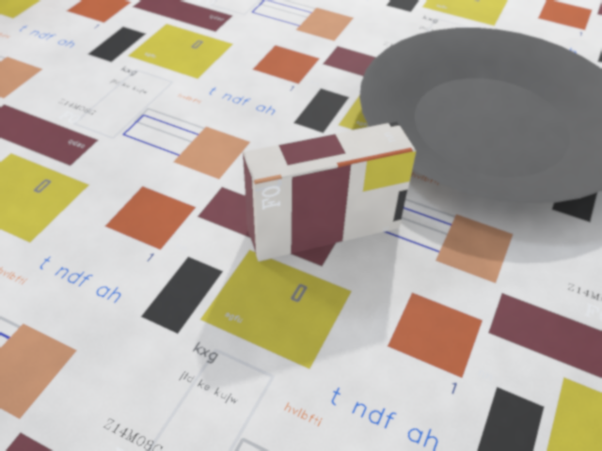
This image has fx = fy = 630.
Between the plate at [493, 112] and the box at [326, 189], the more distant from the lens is the plate.
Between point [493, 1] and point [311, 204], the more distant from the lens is point [493, 1].
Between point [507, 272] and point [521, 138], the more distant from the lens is point [521, 138].
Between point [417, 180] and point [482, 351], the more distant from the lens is point [417, 180].
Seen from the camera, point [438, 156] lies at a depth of 41.4 centimetres.
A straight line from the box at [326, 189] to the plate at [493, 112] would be 18.0 centimetres long.
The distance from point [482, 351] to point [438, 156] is 14.3 centimetres.
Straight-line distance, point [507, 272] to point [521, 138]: 11.6 centimetres.
